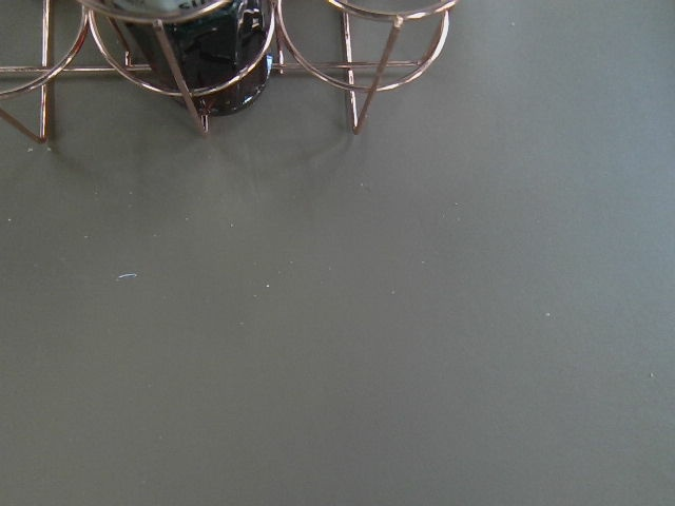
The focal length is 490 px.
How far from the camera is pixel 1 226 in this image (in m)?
0.275

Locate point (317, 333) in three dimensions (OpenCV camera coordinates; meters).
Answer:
(-0.012, 0.045, 0.283)

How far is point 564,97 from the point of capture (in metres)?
0.319

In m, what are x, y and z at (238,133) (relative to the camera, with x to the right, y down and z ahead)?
(-0.059, -0.073, 0.293)

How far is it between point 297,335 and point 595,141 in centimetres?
22.7

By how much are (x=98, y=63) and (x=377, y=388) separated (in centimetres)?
25.1

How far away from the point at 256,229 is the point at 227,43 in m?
0.103

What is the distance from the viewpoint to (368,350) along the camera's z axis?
28.4 centimetres

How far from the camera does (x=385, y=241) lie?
0.294 metres

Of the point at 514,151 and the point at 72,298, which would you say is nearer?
the point at 72,298

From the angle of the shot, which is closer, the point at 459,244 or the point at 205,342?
the point at 205,342

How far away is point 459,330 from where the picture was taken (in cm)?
29.2

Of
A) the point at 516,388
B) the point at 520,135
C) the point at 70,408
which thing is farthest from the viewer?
the point at 520,135

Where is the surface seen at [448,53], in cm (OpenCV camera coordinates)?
(7.1, -13.0, 31.4)

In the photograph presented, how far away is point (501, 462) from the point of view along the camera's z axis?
28.4 cm

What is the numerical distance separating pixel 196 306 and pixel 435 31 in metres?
0.226

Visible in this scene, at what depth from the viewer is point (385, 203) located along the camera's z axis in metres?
0.297

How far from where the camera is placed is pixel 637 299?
0.306m

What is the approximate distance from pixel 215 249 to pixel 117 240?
0.055m

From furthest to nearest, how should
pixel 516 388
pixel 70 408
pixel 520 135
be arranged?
1. pixel 520 135
2. pixel 516 388
3. pixel 70 408

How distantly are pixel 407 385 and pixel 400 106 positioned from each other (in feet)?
0.556

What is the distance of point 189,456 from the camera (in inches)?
10.51

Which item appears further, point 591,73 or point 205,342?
point 591,73
